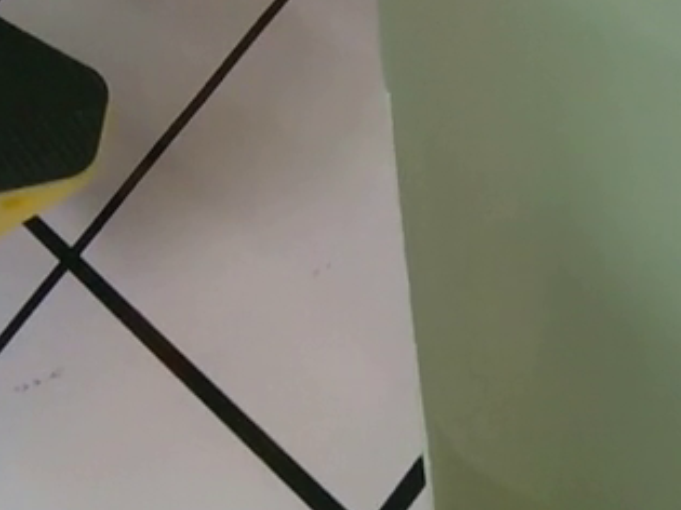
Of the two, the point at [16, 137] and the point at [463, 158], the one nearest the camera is the point at [16, 137].
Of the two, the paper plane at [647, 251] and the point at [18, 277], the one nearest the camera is the paper plane at [647, 251].
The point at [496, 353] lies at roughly 5 inches from the camera.
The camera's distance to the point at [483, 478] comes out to 5 inches.
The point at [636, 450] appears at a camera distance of 5 inches.
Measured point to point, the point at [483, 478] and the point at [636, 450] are 1 inch apart.
